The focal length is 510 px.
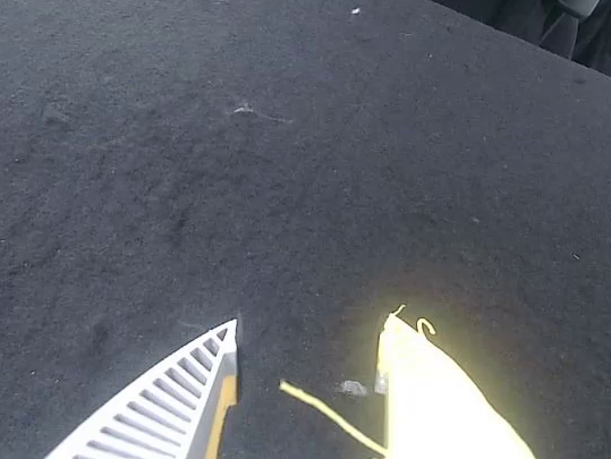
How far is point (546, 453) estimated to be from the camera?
0.829 ft

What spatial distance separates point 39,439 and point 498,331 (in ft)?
0.76

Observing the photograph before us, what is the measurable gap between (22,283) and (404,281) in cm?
20.2

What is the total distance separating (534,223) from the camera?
1.101 feet

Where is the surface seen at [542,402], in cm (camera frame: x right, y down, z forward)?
(12.1, 8.9, 26.6)

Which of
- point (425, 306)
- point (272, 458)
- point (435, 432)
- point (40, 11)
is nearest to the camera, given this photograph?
point (435, 432)

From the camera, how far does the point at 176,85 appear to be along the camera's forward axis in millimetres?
352

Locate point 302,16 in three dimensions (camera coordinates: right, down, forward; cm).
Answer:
(-0.3, -17.1, 41.7)

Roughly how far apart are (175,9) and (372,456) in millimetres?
342

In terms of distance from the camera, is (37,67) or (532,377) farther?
(37,67)

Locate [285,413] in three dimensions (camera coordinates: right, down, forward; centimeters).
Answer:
(-1.0, 8.7, 24.3)

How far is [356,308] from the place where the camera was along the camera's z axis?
28.0cm

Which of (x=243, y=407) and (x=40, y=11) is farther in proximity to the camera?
(x=40, y=11)

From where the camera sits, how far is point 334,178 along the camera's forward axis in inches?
12.96

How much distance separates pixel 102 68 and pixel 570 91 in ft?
1.17

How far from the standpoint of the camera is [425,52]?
0.42m

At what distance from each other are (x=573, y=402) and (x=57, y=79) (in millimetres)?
360

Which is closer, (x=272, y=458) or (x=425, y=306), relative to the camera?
(x=272, y=458)

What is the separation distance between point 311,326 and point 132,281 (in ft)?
0.32

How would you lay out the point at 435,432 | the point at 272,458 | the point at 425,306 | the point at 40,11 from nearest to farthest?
1. the point at 435,432
2. the point at 272,458
3. the point at 425,306
4. the point at 40,11

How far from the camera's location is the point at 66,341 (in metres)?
0.24

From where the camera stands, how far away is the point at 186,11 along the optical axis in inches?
15.66

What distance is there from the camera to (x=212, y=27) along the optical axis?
39.2 centimetres
